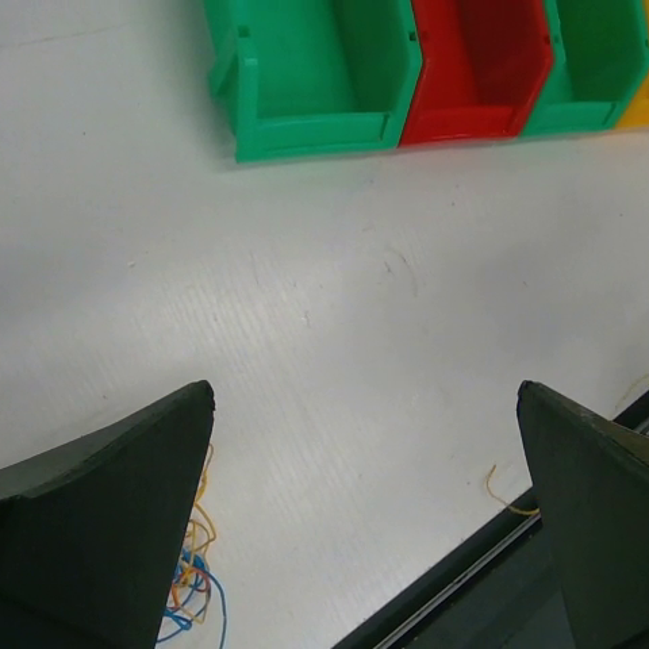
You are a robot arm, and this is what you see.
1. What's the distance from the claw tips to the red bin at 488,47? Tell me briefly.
About 38.6 cm from the red bin at 488,47.
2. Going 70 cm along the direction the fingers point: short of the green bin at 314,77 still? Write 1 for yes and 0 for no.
0
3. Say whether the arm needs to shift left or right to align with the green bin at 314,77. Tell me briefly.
Left.
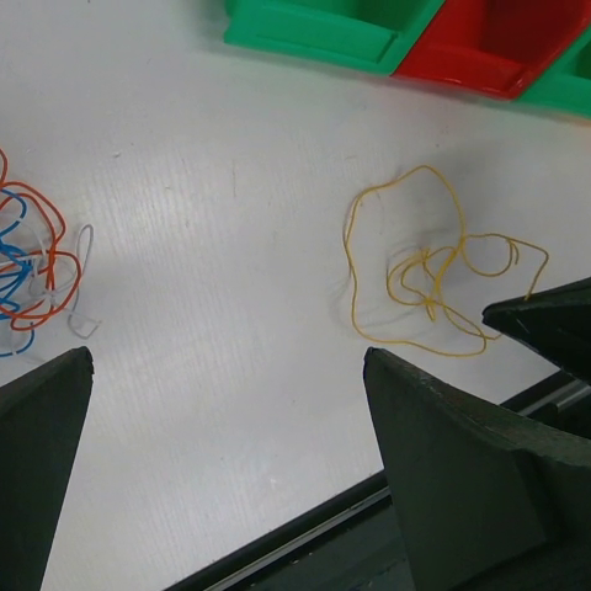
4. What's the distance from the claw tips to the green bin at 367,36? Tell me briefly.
About 24.4 cm from the green bin at 367,36.
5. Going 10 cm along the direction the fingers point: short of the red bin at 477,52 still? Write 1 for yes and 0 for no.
1
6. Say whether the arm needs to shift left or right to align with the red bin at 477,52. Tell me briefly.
Right.
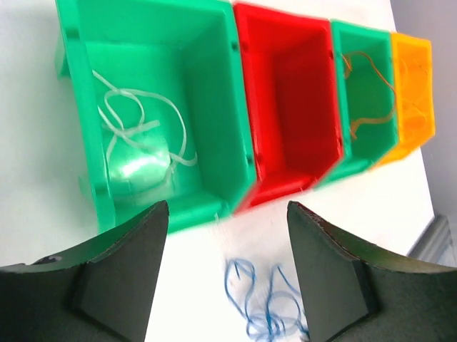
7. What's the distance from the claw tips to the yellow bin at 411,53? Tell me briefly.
About 42.1 cm from the yellow bin at 411,53.
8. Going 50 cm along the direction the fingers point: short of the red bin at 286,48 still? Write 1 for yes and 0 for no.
0
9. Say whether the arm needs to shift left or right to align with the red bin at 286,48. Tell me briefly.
Right.
